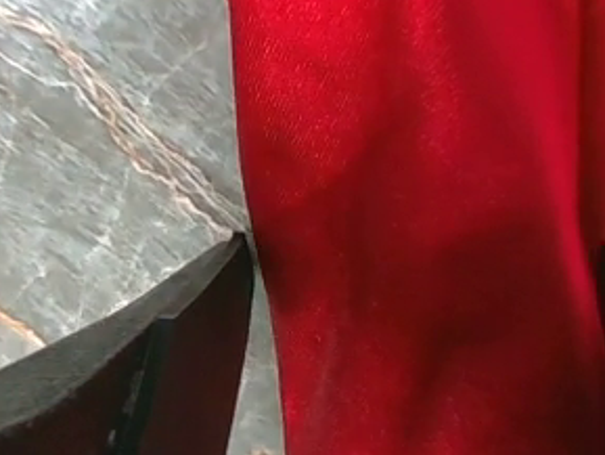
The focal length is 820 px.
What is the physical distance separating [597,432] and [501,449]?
0.017 metres

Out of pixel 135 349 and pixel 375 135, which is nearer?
pixel 135 349

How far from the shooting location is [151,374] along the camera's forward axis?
0.334 feet

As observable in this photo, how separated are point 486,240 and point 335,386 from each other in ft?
0.125

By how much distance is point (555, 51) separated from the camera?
0.435 ft

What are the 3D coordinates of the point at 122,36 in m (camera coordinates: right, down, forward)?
(-0.031, -0.034, 0.148)

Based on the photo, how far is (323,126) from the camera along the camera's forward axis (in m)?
0.139

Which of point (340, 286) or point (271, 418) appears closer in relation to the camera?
point (340, 286)

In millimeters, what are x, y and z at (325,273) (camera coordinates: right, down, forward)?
(4, 8, 147)

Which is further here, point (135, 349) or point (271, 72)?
point (271, 72)

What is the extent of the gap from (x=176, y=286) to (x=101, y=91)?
0.046 metres

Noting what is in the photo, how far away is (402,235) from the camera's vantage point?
0.139m

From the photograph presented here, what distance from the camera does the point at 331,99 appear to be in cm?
13.7

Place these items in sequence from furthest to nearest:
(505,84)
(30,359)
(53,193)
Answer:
(53,193)
(505,84)
(30,359)

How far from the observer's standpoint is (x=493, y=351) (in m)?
0.140

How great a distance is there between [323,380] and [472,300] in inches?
1.22

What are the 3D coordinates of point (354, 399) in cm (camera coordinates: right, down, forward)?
(1.0, 3.0, 14.8)

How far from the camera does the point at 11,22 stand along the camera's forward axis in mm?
149

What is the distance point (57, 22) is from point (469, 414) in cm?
9.9

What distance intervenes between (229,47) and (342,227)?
0.124ft

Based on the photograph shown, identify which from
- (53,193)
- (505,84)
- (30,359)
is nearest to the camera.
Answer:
(30,359)

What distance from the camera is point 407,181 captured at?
0.136m

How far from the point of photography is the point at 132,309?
0.117m
